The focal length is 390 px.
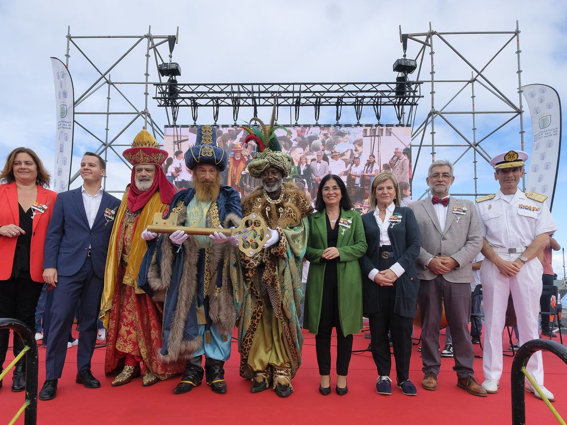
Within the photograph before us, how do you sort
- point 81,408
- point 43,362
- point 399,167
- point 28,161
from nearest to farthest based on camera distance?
point 81,408 → point 28,161 → point 43,362 → point 399,167

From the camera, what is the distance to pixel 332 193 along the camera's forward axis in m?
3.56

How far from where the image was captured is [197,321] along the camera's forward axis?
132 inches

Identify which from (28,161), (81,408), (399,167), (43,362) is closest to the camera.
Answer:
(81,408)

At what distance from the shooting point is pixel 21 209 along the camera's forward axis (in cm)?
343

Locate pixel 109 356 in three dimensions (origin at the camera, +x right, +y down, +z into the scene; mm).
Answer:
(-1615, 1338, 3562)

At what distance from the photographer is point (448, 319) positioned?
3658 mm

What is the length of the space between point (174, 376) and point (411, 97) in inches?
377

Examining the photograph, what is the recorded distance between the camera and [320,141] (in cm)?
1064

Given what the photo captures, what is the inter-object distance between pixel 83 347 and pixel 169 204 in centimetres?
151

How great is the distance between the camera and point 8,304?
326cm

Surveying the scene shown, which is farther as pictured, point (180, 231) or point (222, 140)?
point (222, 140)

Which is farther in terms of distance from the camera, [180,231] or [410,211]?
[410,211]

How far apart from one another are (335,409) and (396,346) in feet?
2.64

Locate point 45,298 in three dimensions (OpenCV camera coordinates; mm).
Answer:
(-3538, 1284, 5679)

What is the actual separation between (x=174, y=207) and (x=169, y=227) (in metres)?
0.50

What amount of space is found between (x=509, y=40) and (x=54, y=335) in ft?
38.4

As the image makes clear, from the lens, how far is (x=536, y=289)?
3.57 m

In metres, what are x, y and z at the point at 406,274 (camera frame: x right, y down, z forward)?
(1.08, 0.55, 3.47)

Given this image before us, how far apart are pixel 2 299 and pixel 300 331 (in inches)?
102

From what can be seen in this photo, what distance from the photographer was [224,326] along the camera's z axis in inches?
132

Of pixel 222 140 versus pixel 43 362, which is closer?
pixel 43 362

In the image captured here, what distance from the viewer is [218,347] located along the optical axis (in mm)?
3456
